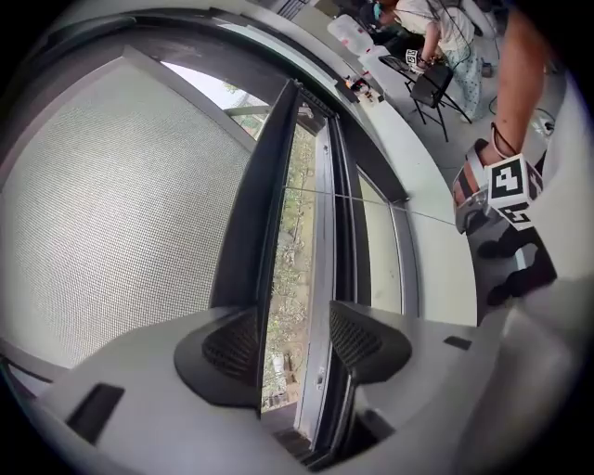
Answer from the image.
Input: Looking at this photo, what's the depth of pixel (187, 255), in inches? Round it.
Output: 12 inches.
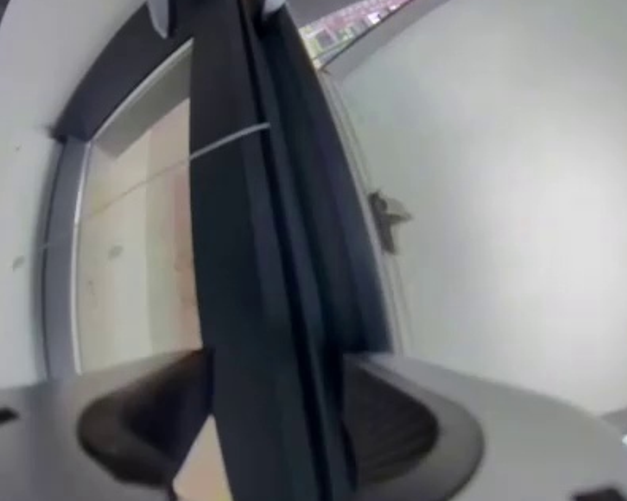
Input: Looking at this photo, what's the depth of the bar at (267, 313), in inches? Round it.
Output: 4 inches.
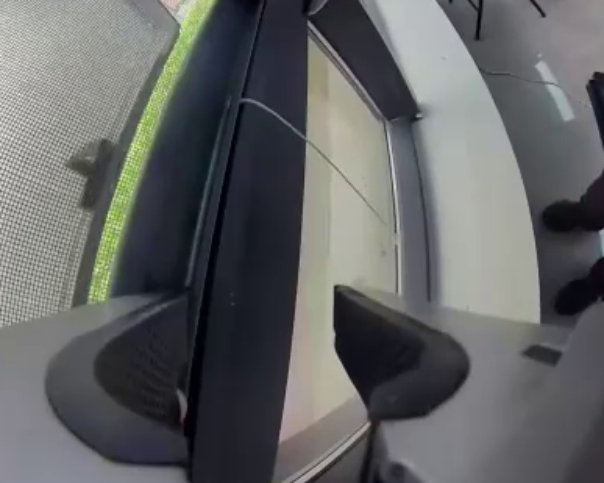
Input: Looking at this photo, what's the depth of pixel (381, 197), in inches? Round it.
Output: 29 inches.
